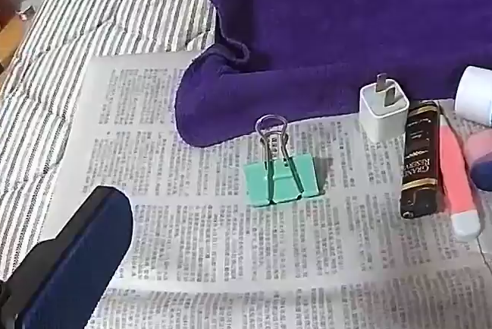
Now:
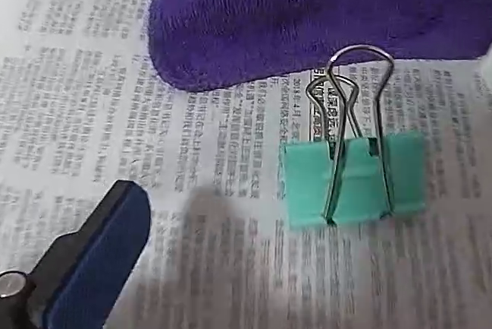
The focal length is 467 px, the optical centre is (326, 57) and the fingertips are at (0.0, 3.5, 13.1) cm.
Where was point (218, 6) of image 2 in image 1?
[209, 104]
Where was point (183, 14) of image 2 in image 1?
[192, 109]
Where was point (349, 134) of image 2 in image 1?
[278, 157]
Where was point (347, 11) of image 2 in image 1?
[279, 98]
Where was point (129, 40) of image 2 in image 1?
[165, 124]
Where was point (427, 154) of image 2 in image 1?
[323, 166]
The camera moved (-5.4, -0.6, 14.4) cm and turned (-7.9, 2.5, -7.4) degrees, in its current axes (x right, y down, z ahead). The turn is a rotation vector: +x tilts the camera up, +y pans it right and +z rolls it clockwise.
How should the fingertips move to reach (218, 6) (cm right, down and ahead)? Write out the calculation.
Same point in image 1: (209, 104)
Lens distortion: too large to triangulate
Estimated depth ≈ 14.5 cm
Right of the camera = (x − centre x) × depth ÷ focal length = (218 − 326) × 14.5 ÷ 467 = -3.4 cm
Down from the camera = (y − centre y) × depth ÷ focal length = (6 − 57) × 14.5 ÷ 467 = -1.6 cm
From the fingertips = (right, down, depth) − fingertips = (-3.4, -1.6, 14.5) − (0.0, 3.5, 13.1) = (-3.4, -5.1, 1.4) cm
Would the fingertips close on that exact spot? no
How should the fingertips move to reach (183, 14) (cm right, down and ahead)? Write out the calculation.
Same point in image 1: (192, 109)
Lens distortion: too large to triangulate
Estimated depth ≈ 14.7 cm
Right of the camera ≈ -4.7 cm
Down from the camera ≈ -1.4 cm
From the fingertips = (right, down, depth) − fingertips = (-4.7, -1.4, 14.7) − (0.0, 3.5, 13.1) = (-4.7, -4.9, 1.6) cm
Would the fingertips close on that exact spot? no
